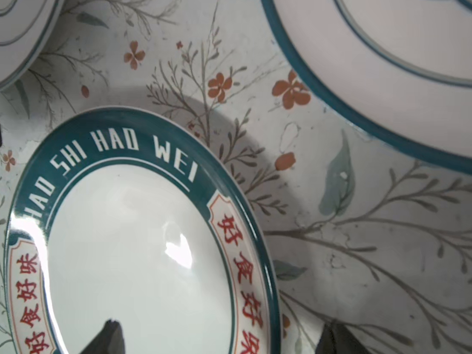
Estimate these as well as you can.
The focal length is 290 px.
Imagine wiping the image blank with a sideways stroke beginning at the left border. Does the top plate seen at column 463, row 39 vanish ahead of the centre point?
no

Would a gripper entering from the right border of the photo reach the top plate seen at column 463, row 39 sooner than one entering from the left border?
yes

